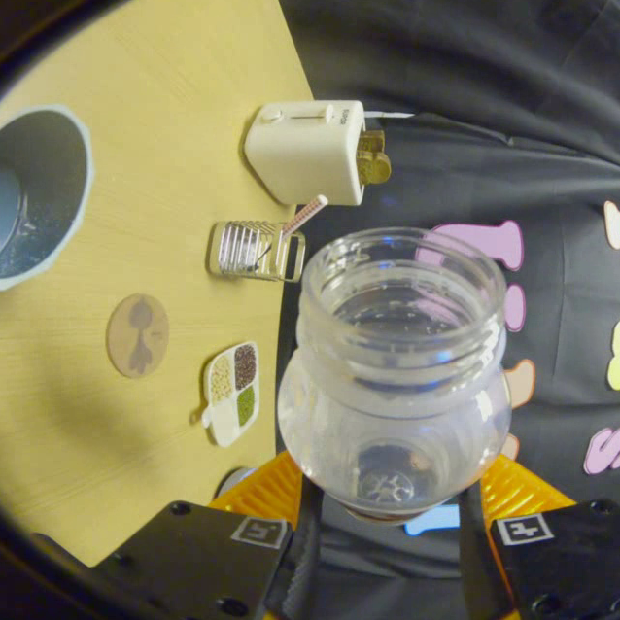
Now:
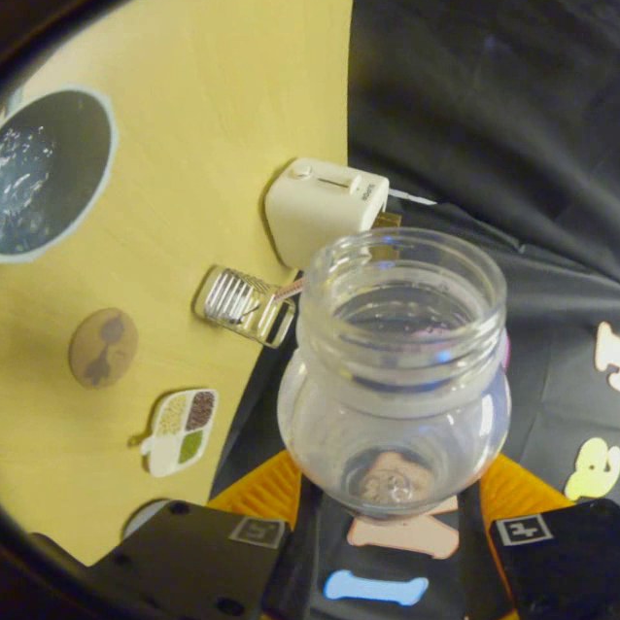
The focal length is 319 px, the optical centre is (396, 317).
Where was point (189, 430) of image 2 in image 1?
[240, 388]
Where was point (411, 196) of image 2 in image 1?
[387, 113]
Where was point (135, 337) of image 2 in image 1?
[164, 314]
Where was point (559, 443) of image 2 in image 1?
[591, 326]
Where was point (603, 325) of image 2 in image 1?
[608, 203]
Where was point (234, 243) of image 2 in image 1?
[227, 197]
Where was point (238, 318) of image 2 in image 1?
[254, 264]
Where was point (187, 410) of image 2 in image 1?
[232, 370]
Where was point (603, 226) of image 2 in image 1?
[587, 114]
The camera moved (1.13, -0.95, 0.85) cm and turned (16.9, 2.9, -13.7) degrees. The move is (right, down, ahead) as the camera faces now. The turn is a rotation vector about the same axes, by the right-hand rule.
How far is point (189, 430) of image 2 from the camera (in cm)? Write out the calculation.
In image 1: (240, 388)
Lens distortion: too large to triangulate
Depth ≈ 34.8 cm
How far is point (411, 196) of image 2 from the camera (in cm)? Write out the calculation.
In image 1: (387, 113)
Lens distortion: too large to triangulate
Depth ≈ 100.8 cm
